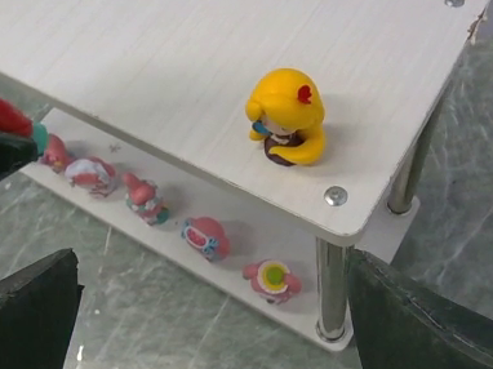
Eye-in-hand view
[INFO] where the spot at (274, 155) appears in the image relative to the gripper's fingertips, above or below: Above.
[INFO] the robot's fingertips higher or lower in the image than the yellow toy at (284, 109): Lower.
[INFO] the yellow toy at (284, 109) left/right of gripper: Right.
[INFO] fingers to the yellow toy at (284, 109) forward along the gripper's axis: 0.103 m.
